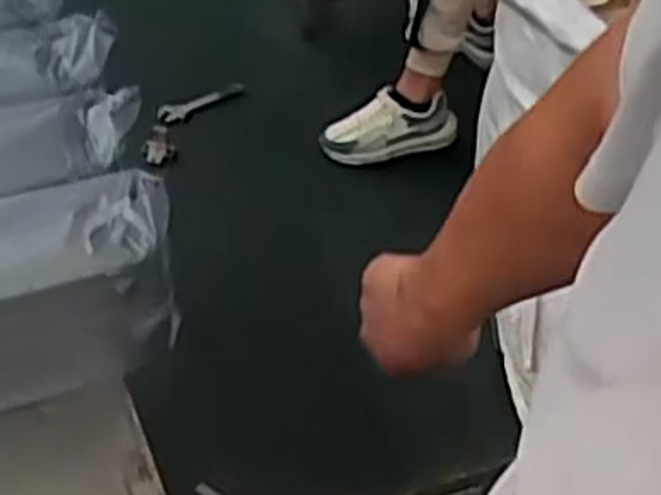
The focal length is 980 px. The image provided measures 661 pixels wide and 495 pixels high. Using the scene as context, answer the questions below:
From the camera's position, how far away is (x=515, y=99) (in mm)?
1714

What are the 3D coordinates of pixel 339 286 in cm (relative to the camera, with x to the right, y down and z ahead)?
(1.8, 8.8, 219.9)

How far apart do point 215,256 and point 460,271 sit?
1535 mm

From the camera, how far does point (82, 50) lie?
779 mm

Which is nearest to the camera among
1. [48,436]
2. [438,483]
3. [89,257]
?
[89,257]

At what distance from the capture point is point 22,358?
672mm

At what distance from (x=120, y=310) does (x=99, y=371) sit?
0.066 m

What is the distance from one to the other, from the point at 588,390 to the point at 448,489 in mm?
1426

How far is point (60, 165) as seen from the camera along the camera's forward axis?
2.252ft

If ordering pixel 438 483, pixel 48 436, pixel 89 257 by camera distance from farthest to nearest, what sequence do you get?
pixel 438 483 > pixel 48 436 > pixel 89 257

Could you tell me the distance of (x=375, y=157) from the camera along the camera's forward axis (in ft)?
7.182

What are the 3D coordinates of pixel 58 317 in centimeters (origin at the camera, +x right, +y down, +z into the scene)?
(-18.5, 4.7, 65.4)

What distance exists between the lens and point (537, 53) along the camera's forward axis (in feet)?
5.117

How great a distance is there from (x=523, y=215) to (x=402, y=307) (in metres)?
0.188

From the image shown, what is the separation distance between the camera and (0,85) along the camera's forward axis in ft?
2.407

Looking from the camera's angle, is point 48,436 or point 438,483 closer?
point 48,436

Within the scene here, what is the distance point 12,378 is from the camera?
0.683m

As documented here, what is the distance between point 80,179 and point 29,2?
20.6 centimetres

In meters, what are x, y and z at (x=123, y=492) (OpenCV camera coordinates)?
(-0.147, 0.174, 0.678)

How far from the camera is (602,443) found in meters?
0.269

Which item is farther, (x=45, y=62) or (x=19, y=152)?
(x=45, y=62)

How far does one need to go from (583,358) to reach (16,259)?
1.463 ft

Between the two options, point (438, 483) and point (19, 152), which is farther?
point (438, 483)
